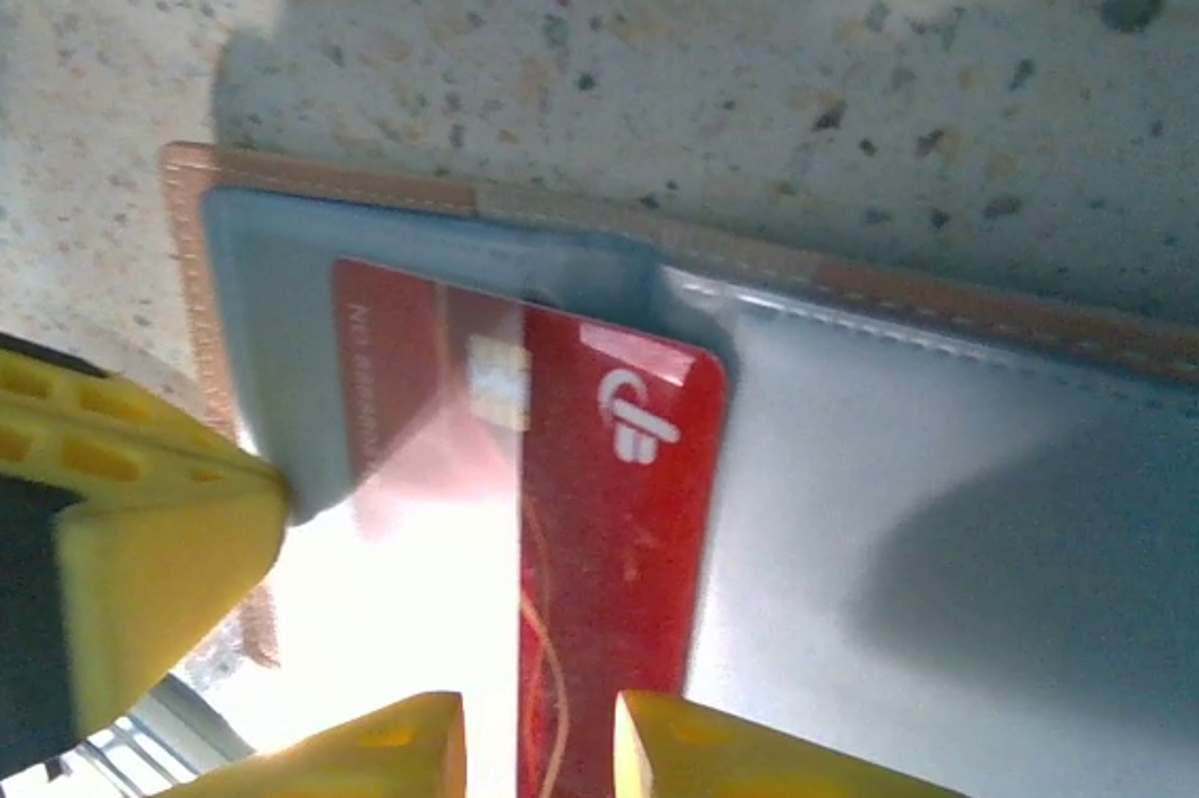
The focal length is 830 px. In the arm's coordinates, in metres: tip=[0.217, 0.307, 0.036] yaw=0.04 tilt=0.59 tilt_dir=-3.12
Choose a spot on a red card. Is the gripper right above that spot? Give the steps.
Red card: at (588, 546)
Going straight down, the gripper lands at: (606, 656)
Error right in the image ≈ -0.003 m
Error up in the image ≈ 0.015 m
Image right, in the arm's axes = (cos(yaw), sin(yaw)) = (cos(0.04), sin(0.04)) = (0.999, 0.040)
Image up, in the arm's axes = (-sin(yaw), cos(yaw)) = (-0.040, 0.999)
Move = error right · image right + error up · image up = -0.003 · (0.999, 0.040) + 0.015 · (-0.040, 0.999) = (-0.004, 0.015) m
Goal = tip + move = (0.217, 0.307) + (-0.004, 0.015) = (0.213, 0.322) m
Length of the move = √((-0.004)² + 0.015²) = 0.016 m
Lined up (within 0.02 m)? 0.016 < 0.02, so yes
